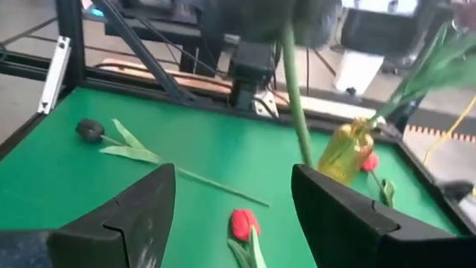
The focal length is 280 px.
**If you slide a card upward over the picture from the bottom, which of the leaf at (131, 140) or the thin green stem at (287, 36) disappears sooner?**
the leaf

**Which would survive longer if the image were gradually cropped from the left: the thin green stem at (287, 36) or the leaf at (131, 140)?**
the thin green stem

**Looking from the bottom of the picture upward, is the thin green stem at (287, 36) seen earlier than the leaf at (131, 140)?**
no

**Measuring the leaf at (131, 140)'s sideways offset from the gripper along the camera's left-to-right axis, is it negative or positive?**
negative

